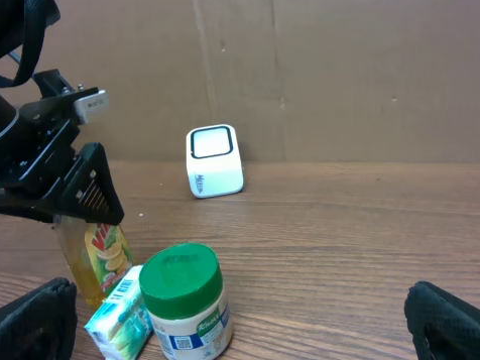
left/right distance from the fingertips to the yellow bottle at <101, 261>
Use centimetres.
left: 14.3
How much more forward travel do the fingers need to be level with the yellow bottle at <101, 261>? Use centimetres.
17.5
